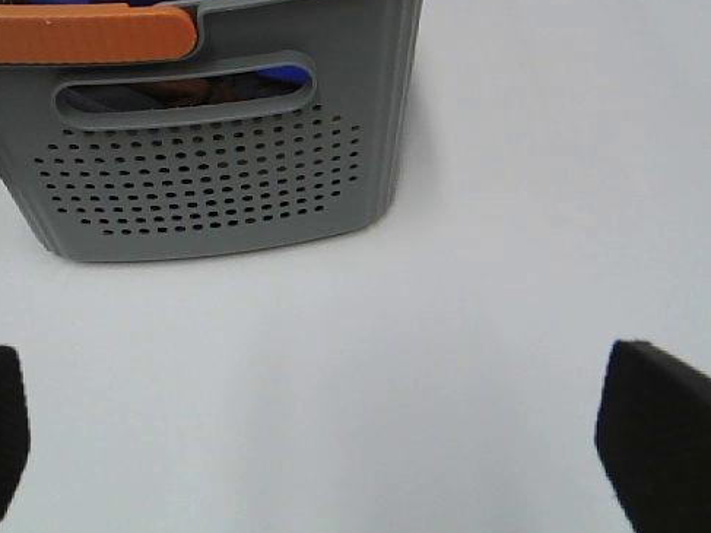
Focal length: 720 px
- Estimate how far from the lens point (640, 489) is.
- 11.6 centimeters
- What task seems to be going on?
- The gripper seems to be working near a container on a white surface, but the exact task isn't clear.
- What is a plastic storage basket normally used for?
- It is used for holding, storing and carrying things.
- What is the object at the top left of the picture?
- A grey plastic basket with small holes
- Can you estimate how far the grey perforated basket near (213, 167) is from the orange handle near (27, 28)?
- 11.8 centimeters
